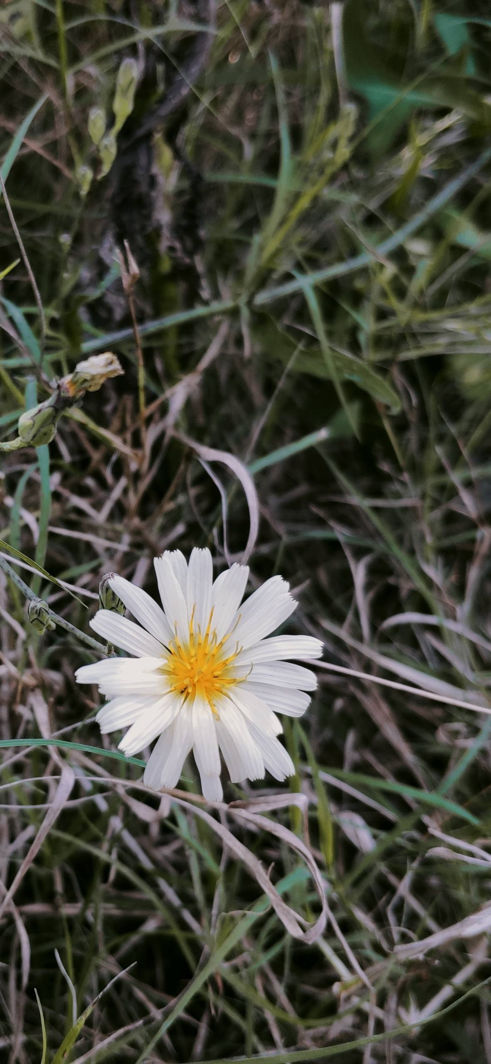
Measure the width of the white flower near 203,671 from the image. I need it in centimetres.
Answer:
2.9 cm
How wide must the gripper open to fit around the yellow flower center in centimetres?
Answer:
0.9 cm
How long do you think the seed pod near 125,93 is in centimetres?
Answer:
1.0 cm
